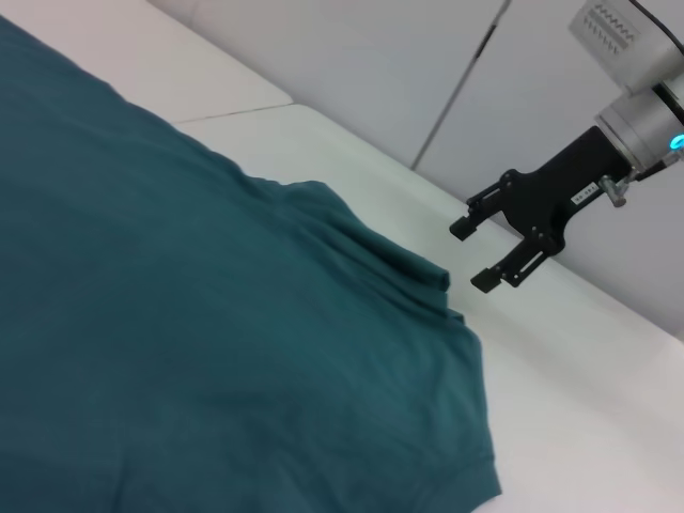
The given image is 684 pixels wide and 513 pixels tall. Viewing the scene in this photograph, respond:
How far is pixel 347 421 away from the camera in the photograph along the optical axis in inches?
15.24

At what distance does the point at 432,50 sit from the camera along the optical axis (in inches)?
30.46

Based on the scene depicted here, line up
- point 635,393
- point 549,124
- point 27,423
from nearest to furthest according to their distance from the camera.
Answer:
point 27,423 < point 635,393 < point 549,124

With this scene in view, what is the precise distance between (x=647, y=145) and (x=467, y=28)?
363mm

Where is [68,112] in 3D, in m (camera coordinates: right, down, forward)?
(-0.220, -0.122, 0.545)

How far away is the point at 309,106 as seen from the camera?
0.872 meters

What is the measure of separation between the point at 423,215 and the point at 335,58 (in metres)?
0.251

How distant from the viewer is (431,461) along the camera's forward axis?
391 mm

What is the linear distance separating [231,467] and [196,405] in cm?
4.1

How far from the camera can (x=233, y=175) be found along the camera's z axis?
1.912 ft

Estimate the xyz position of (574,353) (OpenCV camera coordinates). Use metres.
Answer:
(0.223, 0.087, 0.610)

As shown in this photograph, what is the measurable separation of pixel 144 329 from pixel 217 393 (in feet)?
0.190

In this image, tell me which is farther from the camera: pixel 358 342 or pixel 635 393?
pixel 635 393

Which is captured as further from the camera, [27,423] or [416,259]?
[416,259]

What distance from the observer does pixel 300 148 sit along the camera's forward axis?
0.725 m

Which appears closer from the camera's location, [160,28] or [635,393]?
[635,393]

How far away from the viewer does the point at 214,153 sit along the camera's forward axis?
0.598m

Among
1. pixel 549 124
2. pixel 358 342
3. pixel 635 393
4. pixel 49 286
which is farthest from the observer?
pixel 549 124

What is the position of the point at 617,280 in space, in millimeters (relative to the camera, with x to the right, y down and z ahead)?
(338, 25, 787)

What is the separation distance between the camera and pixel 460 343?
518 millimetres

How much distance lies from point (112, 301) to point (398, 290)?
243 millimetres

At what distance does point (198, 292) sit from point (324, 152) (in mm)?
364

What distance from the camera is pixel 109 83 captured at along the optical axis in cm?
62.8
